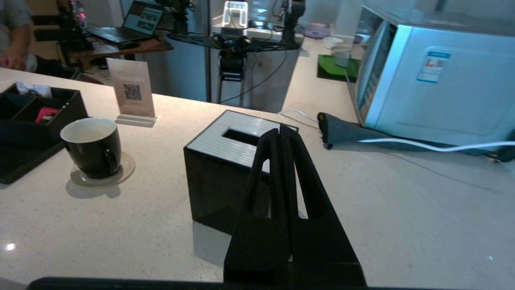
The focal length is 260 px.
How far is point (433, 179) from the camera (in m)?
0.58
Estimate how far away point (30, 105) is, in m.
0.57
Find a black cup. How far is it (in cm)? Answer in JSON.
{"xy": [92, 147], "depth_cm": 44.8}
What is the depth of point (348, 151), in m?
0.64
